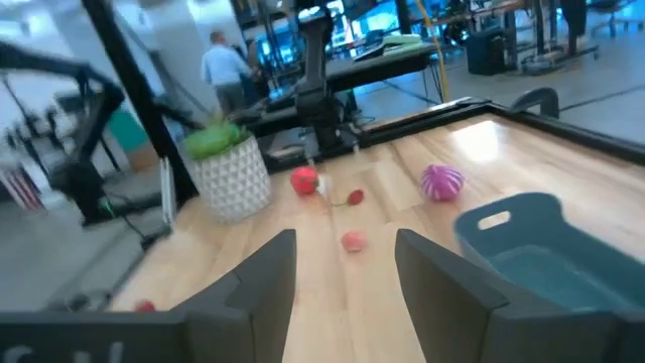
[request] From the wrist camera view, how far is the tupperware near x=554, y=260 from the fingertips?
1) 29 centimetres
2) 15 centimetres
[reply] 1
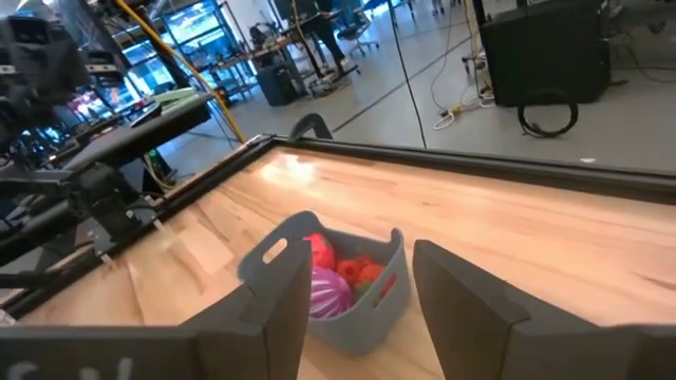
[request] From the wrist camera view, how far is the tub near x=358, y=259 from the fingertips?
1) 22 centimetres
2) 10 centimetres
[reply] 1
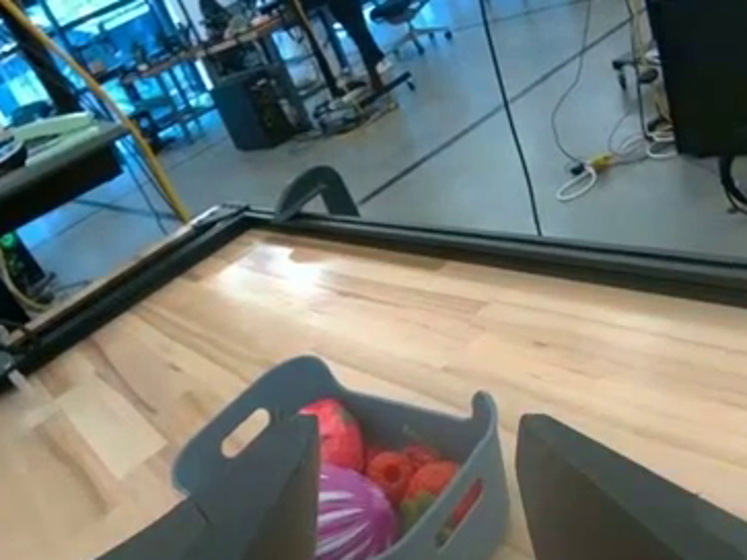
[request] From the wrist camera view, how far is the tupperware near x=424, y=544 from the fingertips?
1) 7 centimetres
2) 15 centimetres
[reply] 2
